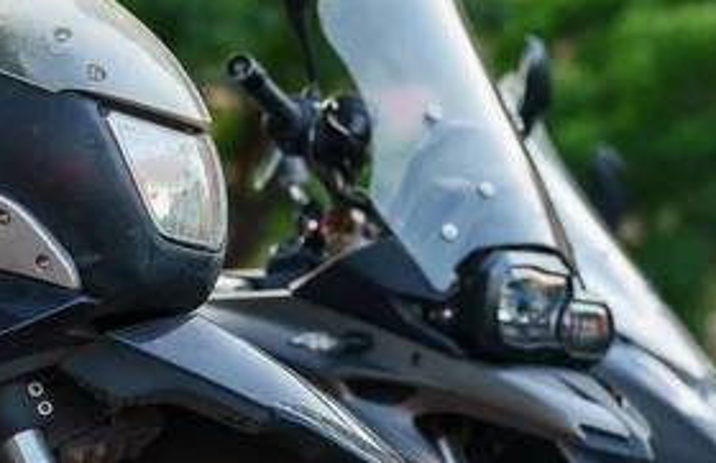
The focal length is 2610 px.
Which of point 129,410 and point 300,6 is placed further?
point 300,6

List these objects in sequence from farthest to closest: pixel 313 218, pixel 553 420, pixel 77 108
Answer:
pixel 313 218, pixel 553 420, pixel 77 108

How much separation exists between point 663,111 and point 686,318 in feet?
5.71

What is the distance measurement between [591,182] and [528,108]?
2.19 metres

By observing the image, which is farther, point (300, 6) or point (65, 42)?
point (300, 6)

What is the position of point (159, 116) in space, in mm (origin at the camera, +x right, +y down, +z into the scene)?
(-208, -121, 2765)

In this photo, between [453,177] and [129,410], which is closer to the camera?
[129,410]

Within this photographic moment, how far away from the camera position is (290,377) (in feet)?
8.97

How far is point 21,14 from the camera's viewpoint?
279 centimetres

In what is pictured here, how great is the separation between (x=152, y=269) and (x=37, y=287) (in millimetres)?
119

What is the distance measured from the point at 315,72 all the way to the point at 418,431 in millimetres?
649

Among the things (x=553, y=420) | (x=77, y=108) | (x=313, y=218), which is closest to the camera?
(x=77, y=108)

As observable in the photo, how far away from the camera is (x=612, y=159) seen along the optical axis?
677cm

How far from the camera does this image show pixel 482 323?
3.75 m

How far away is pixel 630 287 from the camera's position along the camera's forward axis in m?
5.17

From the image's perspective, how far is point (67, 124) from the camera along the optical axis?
8.86 feet

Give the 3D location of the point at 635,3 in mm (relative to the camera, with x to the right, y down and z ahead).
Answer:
(2387, -1959, 22484)

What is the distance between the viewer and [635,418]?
382 centimetres

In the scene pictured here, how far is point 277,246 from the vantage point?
4.45 m

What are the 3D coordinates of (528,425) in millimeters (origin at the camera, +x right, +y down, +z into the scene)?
(238, 272, 3645)

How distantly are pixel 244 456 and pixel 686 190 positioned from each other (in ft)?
59.6

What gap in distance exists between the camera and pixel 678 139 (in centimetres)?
2030

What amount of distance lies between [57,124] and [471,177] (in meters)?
1.36
